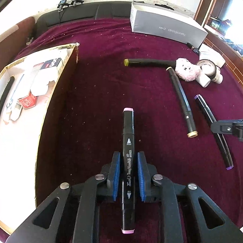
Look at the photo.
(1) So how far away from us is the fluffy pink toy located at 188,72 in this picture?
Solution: 18.6 cm
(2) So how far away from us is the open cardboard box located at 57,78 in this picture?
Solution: 12.0 cm
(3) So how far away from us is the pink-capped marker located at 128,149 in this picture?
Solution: 11.0 cm
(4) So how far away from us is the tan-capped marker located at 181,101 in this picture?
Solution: 16.0 cm
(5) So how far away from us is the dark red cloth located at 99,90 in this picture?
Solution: 16.9 cm
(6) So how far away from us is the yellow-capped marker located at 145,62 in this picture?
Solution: 20.0 cm
